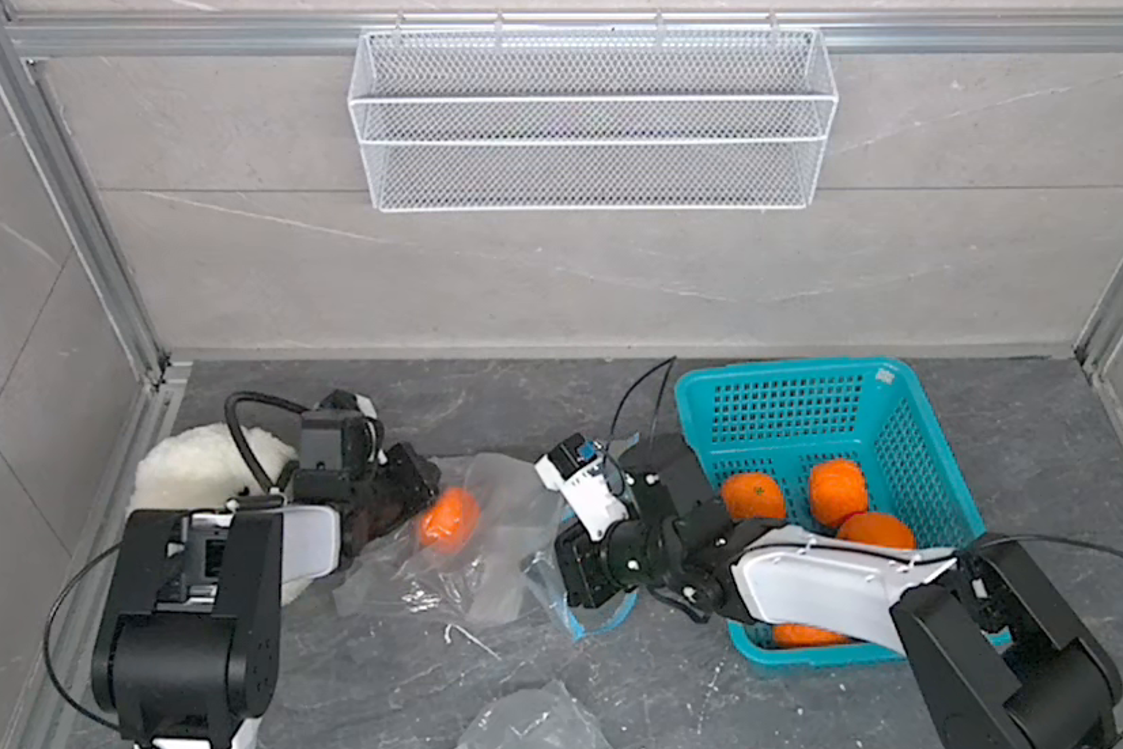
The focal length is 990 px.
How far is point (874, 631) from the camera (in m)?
0.631
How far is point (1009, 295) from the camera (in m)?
1.204
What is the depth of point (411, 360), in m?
1.228
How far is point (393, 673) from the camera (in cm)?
95.9
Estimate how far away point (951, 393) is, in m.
1.200
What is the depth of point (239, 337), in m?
1.258
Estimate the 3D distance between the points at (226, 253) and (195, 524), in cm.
60.5
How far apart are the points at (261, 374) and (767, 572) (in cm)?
74.7
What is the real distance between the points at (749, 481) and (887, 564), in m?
0.402
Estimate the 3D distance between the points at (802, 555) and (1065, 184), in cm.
64.4
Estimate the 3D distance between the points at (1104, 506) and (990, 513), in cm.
12.7
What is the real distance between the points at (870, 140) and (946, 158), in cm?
8.6
